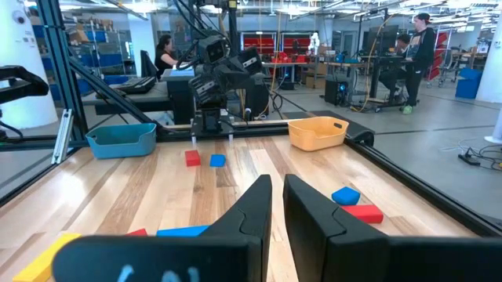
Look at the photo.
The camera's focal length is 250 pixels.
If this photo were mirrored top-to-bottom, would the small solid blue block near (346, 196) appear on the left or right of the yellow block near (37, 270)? right
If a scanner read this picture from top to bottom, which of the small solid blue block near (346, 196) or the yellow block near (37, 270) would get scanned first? the small solid blue block
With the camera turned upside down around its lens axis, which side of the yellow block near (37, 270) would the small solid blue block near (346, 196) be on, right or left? left
